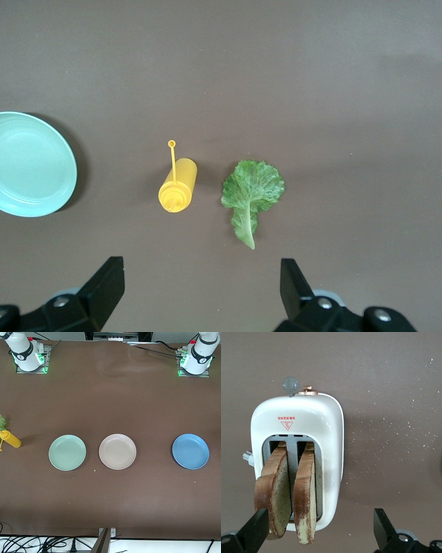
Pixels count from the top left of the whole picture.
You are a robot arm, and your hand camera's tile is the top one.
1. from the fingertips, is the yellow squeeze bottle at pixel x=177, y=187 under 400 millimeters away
Yes.
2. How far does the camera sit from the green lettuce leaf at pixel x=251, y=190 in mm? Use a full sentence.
Measured from the camera, the green lettuce leaf at pixel x=251, y=190 is 512 millimeters away.
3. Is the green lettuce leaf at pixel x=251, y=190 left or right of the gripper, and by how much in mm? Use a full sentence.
The sideways correction needed to align the end effector with the green lettuce leaf at pixel x=251, y=190 is 69 millimeters to the right.
